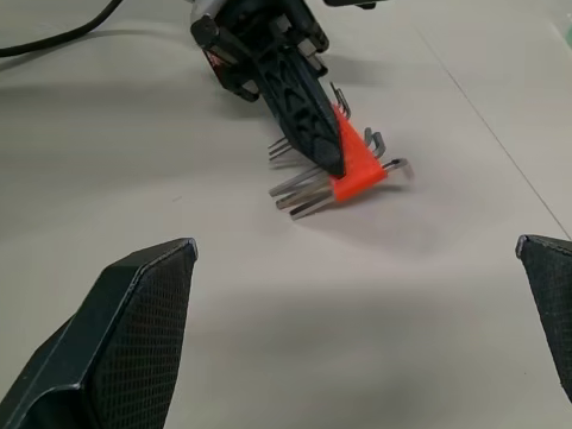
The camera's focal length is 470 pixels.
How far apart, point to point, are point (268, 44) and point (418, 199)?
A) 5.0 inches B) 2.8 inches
A
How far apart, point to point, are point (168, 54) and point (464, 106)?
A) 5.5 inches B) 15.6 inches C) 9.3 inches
C
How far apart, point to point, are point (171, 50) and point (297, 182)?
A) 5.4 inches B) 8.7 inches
A
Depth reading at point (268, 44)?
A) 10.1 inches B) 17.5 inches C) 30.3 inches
A
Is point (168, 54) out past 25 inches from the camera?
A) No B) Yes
A
